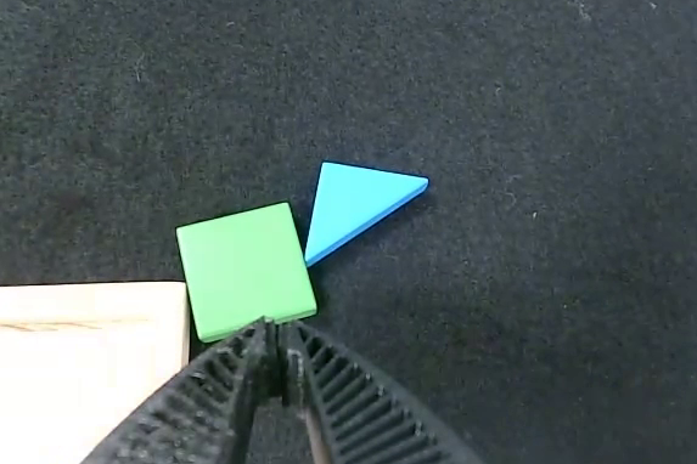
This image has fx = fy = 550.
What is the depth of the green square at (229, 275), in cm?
16.0
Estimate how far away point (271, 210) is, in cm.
17.1
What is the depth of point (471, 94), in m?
0.20
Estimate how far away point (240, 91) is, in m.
0.19
